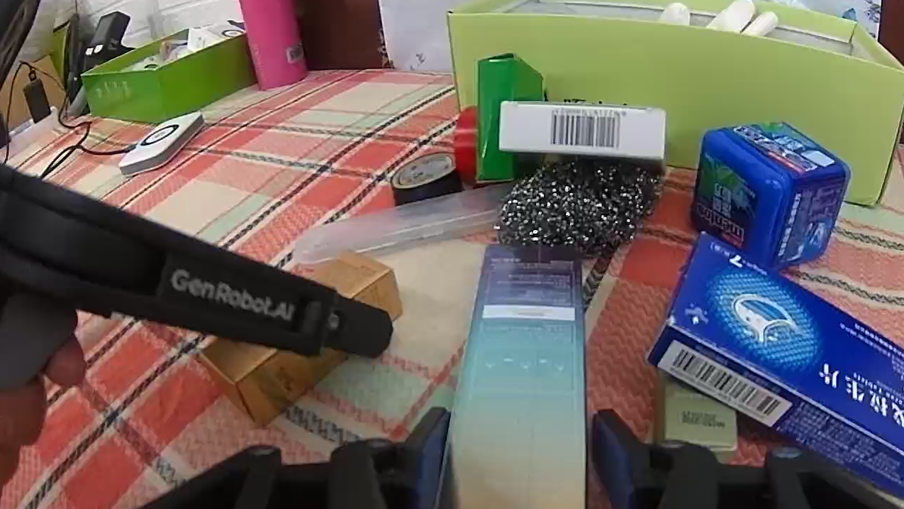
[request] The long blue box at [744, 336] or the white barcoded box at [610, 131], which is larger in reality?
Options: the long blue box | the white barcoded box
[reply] the long blue box
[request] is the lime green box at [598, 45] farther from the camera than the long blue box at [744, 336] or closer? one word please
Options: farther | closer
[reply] farther
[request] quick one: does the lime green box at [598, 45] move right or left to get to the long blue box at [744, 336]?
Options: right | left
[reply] right
